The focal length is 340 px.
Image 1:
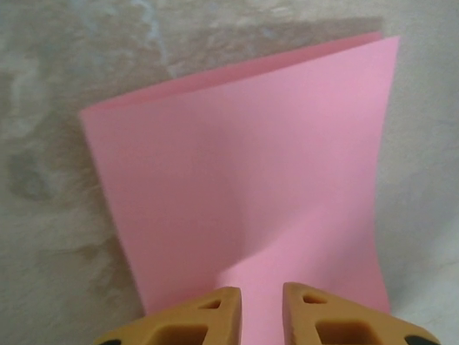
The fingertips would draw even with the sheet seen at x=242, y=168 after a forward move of 20 mm.
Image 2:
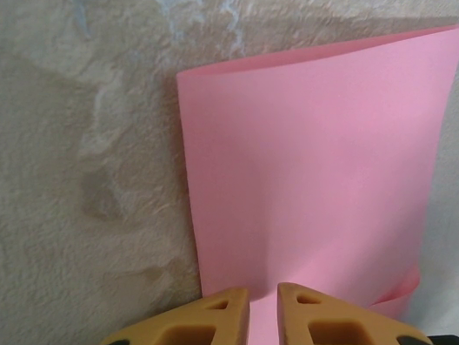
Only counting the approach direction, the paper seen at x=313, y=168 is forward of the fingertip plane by 12 mm.
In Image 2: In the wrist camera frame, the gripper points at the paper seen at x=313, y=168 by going up.
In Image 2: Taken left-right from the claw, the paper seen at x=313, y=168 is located 14 mm right.
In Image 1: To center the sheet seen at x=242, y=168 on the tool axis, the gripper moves 5 mm left and 30 mm up.
